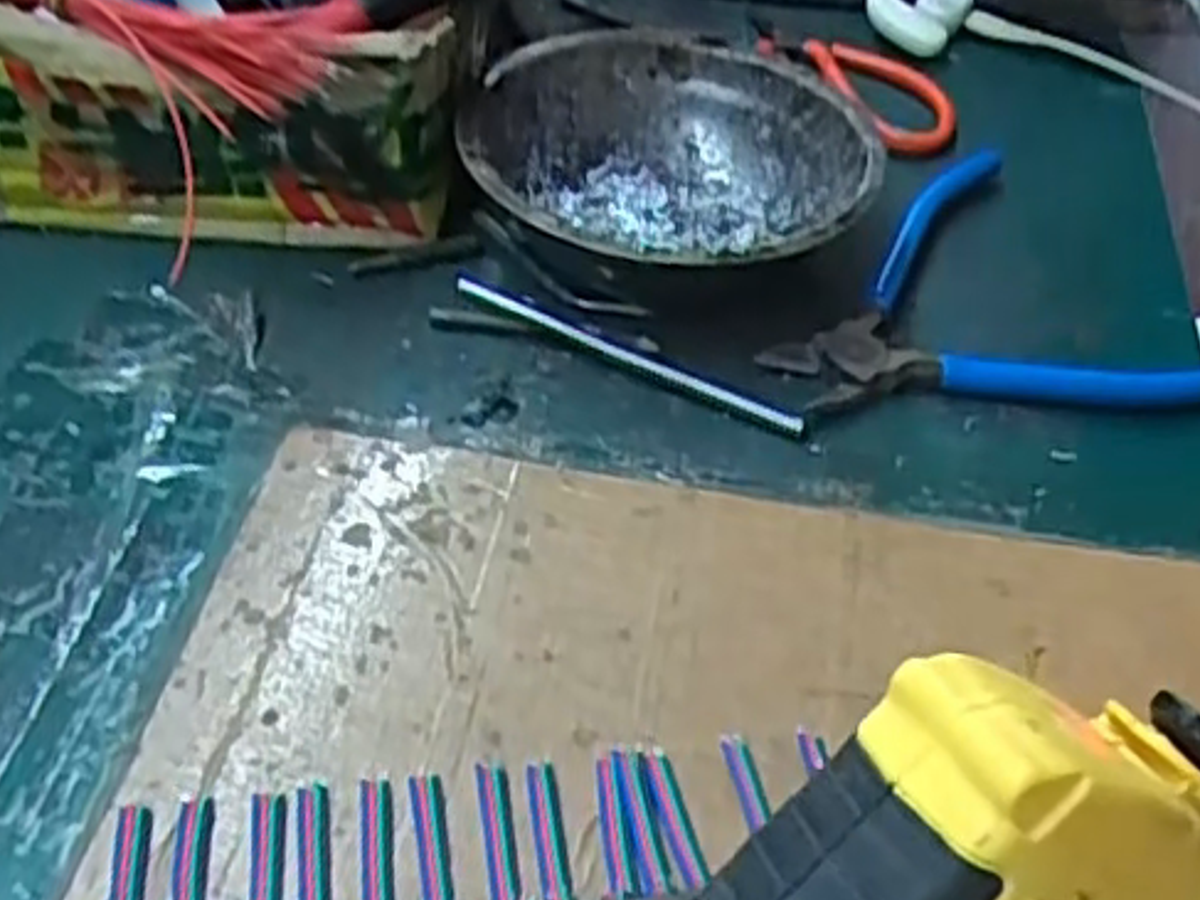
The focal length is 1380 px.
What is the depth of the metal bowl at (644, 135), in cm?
43.7
